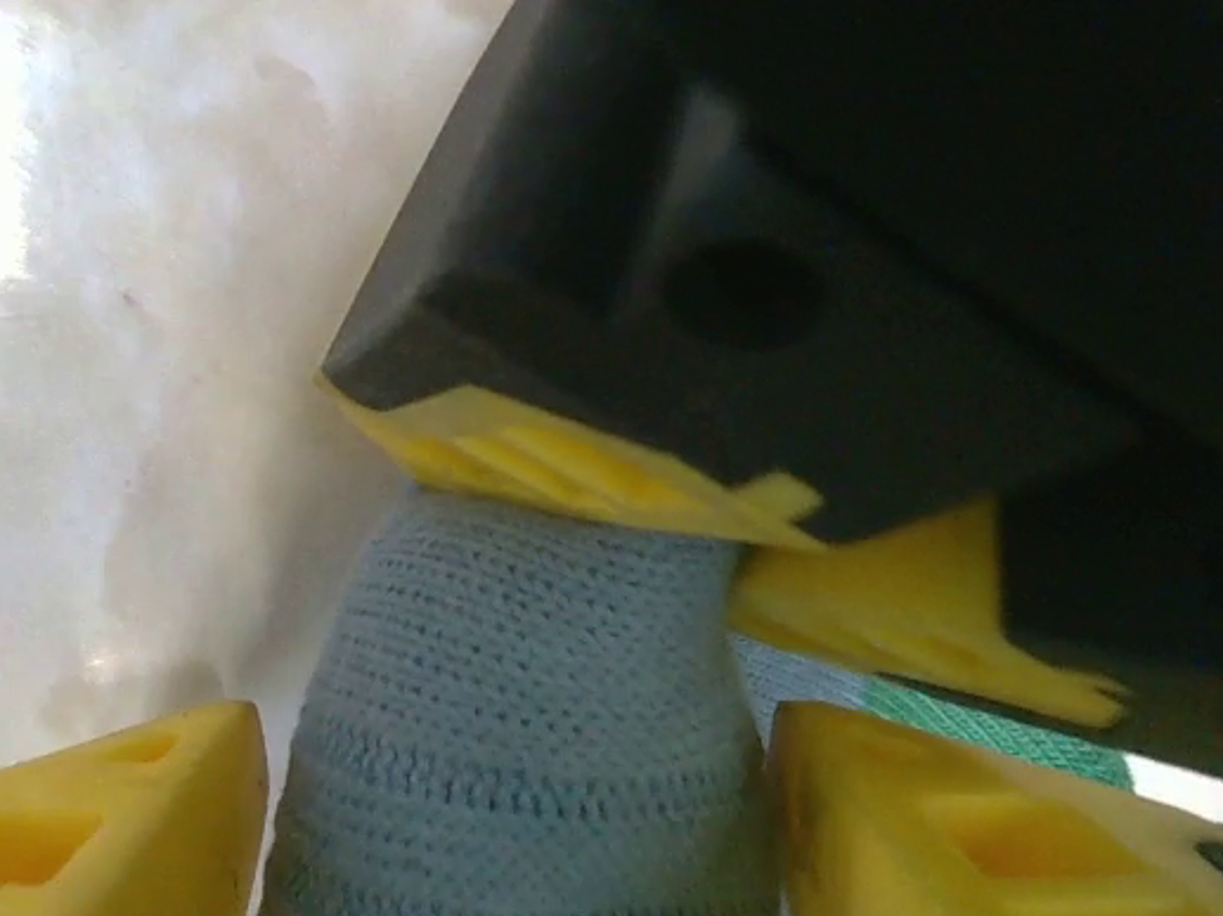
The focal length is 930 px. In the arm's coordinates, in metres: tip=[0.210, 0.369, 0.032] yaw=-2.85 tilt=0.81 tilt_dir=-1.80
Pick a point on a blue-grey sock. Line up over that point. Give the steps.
Blue-grey sock: pixel (512, 744)
Where the gripper would land: (517, 750)
Error right in the picture ≈ -0.011 m
Error up in the picture ≈ 0.003 m
Picture right, in the arm's axes = (cos(yaw), sin(yaw)) = (cos(-2.85), sin(-2.85)) = (-0.958, -0.287)
Picture up, in the arm's axes = (-sin(yaw), cos(yaw)) = (0.287, -0.958)
Move = error right · picture right + error up · picture up = -0.011 · (-0.958, -0.287) + 0.003 · (0.287, -0.958) = (0.011, 0.000) m
Goal = tip + move = (0.210, 0.369) + (0.011, 0.000) = (0.221, 0.369) m
Length of the move = √(0.011² + 0.000²) = 0.011 m
Lined up to begin with (within 0.02 m)? 0.011 < 0.02, so yes
